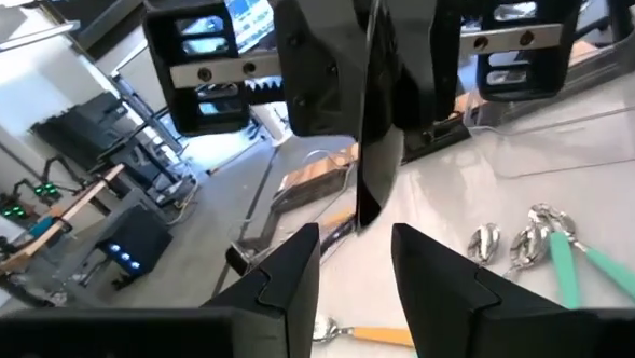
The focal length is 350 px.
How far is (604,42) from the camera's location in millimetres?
549

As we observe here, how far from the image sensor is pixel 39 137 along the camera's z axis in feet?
12.509

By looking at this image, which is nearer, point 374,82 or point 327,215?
point 374,82

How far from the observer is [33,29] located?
4.288 metres

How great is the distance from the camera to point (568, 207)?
1.386 ft

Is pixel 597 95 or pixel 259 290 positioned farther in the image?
pixel 597 95

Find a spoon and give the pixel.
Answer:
[372, 165]

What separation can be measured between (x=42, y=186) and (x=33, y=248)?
3.668ft

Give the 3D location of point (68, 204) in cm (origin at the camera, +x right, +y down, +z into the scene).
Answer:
(-218.9, 22.3, 307.2)

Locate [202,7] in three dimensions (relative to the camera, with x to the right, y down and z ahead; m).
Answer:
(-0.048, -0.072, 0.145)

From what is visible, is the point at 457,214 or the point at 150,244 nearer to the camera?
the point at 457,214

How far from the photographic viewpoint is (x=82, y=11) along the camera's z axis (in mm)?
4616

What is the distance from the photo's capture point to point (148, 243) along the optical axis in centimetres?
321.0

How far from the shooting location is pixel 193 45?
149mm

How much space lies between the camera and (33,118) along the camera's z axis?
13.173 ft

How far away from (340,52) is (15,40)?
5280 millimetres

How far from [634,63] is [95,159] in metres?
4.215

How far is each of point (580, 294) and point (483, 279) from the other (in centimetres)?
36.8
